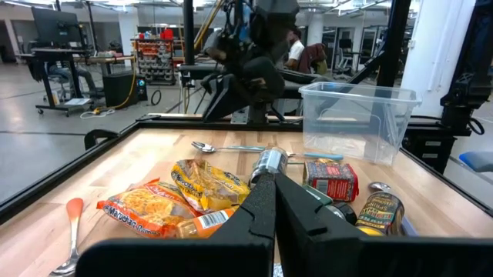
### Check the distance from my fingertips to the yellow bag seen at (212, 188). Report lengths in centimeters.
25.1 centimeters.

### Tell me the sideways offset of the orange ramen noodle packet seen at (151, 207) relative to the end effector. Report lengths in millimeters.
Left 141 millimeters.

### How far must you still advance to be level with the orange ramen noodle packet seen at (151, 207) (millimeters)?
185 millimeters.

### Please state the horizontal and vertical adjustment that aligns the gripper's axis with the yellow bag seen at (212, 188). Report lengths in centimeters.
Left 6.1 centimeters; down 12.6 centimeters.

